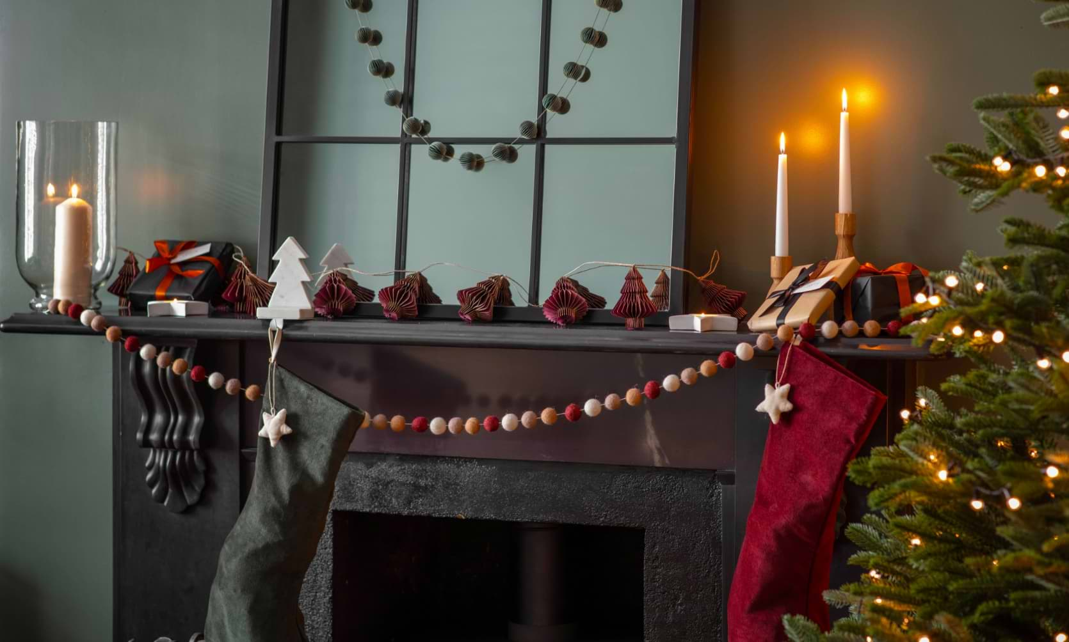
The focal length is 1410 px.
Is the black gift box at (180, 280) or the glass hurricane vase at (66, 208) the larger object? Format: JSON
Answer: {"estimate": "glass hurricane vase"}
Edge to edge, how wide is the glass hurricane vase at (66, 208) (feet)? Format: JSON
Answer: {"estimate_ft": 0.6}
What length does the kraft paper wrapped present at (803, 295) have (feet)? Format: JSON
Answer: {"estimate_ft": 0.6}
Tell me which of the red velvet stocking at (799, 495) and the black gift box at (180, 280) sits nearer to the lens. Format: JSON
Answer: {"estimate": "red velvet stocking"}
